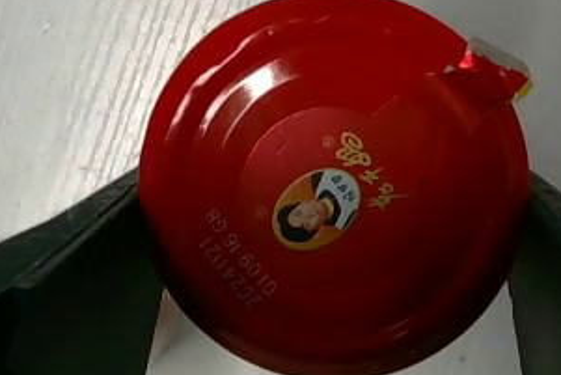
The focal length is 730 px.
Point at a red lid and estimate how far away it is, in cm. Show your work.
Pixel: (334, 170)
Opposite edges: (145, 138), (510, 229)
Size in the image = sqrt((510 - 145)**2 + (229 - 138)**2) = 376 px
Actual size ~ 6.2 cm
Distance = focal length * actual size / size in the image = 730 * 6.2 / 376 = 12.0 cm
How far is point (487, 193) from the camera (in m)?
0.119
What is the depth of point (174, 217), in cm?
12.0
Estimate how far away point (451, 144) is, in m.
0.117
